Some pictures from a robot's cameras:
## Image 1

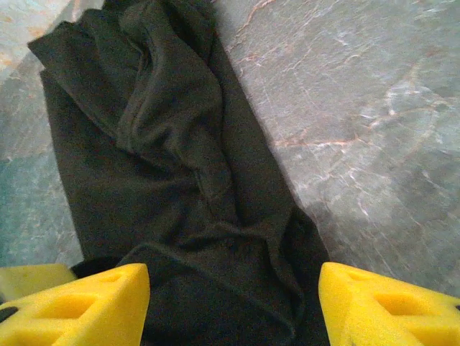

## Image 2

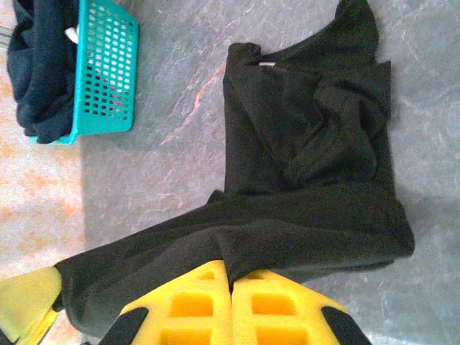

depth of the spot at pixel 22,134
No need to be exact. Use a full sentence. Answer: The spot at pixel 22,134 lies at roughly 642 millimetres from the camera.
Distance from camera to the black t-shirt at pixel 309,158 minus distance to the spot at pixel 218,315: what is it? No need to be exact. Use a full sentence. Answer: The front-to-back separation from the spot at pixel 218,315 back to the black t-shirt at pixel 309,158 is 167 millimetres.
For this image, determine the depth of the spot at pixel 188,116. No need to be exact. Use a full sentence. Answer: From the lens, the spot at pixel 188,116 is about 384 millimetres away.
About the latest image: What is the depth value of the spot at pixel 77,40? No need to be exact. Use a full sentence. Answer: Measured from the camera, the spot at pixel 77,40 is 405 millimetres away.
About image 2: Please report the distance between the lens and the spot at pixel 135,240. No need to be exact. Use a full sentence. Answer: The camera is separated from the spot at pixel 135,240 by 196 millimetres.
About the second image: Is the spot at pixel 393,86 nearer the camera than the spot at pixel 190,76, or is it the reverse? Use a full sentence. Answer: Of the two, the spot at pixel 393,86 and the spot at pixel 190,76, the one nearest the camera is the spot at pixel 393,86.
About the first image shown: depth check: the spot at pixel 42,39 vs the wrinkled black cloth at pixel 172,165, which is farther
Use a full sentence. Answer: Of the spot at pixel 42,39 and the wrinkled black cloth at pixel 172,165, the more distant from the viewpoint is the spot at pixel 42,39.
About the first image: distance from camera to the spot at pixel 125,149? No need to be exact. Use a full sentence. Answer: Measured from the camera, the spot at pixel 125,149 is 160 millimetres away.
